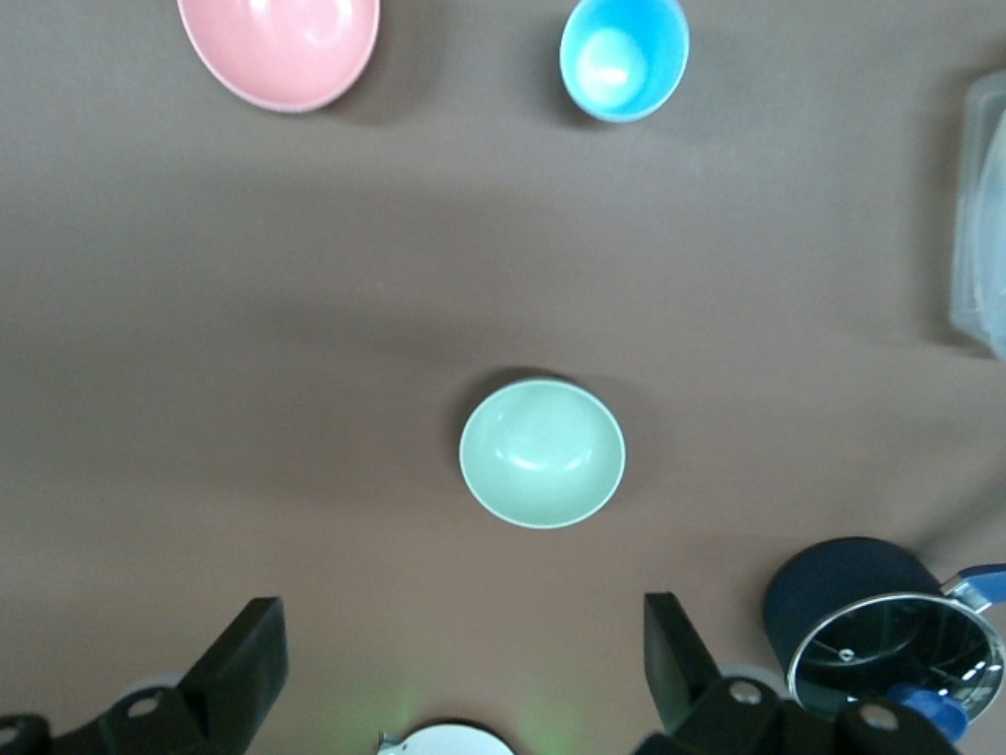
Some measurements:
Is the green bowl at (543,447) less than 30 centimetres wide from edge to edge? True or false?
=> True
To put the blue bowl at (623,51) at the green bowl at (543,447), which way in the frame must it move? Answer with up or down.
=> Down
